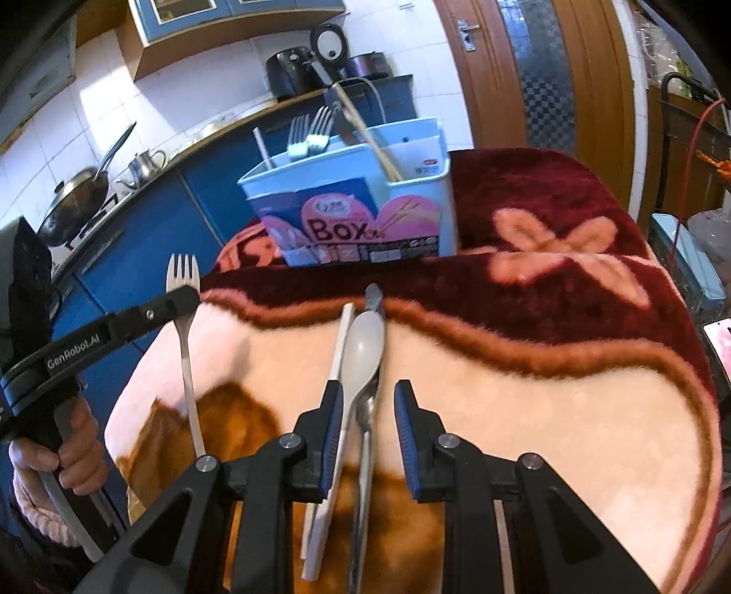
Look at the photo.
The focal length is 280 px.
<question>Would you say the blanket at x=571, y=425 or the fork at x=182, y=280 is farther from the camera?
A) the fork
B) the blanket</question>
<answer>A) the fork</answer>
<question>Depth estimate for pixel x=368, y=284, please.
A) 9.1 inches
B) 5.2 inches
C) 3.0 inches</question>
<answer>A) 9.1 inches</answer>
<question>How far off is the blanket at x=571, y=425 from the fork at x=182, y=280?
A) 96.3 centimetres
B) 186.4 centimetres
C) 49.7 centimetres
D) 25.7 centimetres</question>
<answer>D) 25.7 centimetres</answer>
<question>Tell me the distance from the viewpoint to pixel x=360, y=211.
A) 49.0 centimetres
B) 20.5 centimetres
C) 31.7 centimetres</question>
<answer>B) 20.5 centimetres</answer>
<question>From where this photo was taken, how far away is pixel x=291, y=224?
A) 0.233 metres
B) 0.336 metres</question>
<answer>A) 0.233 metres</answer>
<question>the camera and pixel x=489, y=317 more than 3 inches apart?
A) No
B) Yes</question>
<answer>B) Yes</answer>
